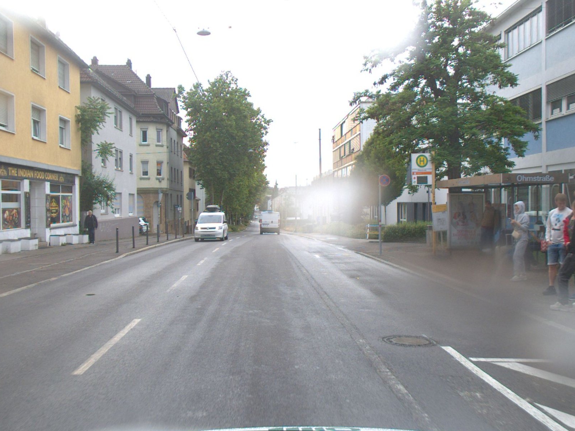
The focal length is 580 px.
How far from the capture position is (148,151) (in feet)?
193

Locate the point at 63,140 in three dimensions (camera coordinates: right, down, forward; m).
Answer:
(-11.62, -3.70, 30.05)

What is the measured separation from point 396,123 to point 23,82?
50.4ft

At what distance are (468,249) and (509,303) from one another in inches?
417

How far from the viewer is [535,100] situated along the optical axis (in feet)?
83.7

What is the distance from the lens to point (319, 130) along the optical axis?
175 ft

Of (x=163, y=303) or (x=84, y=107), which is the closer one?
(x=163, y=303)

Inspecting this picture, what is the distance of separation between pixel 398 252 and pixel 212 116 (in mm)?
38732

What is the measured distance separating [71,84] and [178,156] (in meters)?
41.2

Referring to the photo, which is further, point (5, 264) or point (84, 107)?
point (84, 107)

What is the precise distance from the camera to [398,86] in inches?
936

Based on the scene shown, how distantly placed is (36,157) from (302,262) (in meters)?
13.8

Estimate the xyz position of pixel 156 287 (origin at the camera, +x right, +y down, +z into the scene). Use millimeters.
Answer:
(-2784, 1454, 12347)

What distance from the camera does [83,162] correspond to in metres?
32.6

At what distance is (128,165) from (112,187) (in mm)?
10803

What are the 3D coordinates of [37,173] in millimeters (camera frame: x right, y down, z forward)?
(-11154, -1796, 25863)

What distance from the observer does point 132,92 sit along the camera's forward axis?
58.7 meters

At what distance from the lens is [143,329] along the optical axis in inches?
310

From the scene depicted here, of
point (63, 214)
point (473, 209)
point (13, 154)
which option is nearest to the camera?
point (473, 209)

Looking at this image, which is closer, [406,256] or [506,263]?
[506,263]

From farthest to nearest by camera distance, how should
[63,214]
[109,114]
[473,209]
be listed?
[109,114], [63,214], [473,209]

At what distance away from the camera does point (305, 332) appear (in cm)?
774

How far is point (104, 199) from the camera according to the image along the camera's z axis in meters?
34.8
